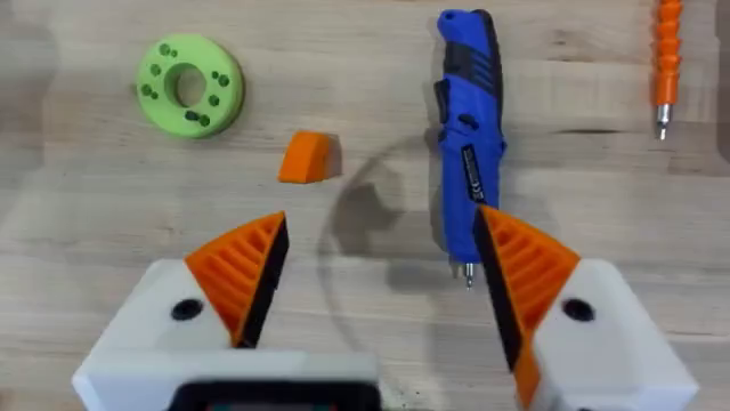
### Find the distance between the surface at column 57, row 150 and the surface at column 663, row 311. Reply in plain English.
Roughly 57.0 cm.

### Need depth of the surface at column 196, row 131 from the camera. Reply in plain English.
Looks like 35.9 cm.

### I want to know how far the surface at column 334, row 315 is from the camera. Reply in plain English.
Approximately 38.6 cm.

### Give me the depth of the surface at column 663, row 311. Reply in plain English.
Approximately 36.6 cm.

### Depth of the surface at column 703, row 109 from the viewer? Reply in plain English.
I'd say 35.2 cm.

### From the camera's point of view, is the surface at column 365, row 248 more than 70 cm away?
No

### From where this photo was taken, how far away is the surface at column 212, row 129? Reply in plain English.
Maybe 36.4 cm.

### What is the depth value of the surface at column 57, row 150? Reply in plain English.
I'd estimate 39.0 cm.

